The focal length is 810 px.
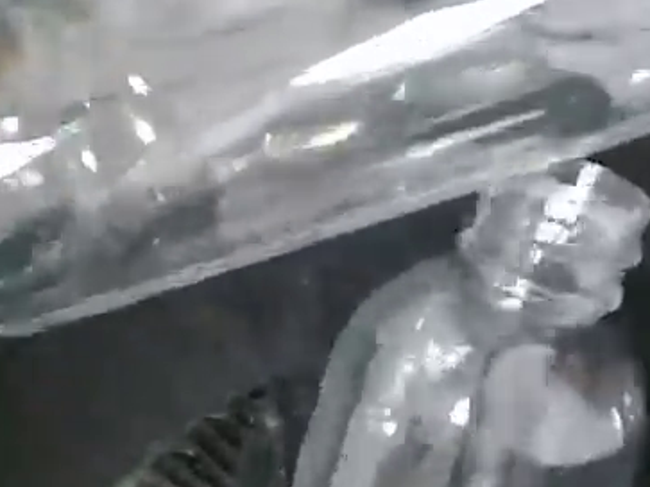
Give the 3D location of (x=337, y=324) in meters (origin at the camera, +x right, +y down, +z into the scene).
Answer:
(0.002, 0.013, 0.126)

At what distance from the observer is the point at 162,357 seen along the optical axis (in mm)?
132

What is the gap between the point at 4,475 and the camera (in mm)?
146

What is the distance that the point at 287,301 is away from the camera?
0.13 meters

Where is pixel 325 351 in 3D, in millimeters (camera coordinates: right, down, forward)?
(0, 17, 129)

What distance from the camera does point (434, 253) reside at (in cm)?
11.7

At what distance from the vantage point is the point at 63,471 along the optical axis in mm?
144

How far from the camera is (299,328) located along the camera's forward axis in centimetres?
12.7

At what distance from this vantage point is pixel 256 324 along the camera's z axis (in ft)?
0.42

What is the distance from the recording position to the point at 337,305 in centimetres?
12.5
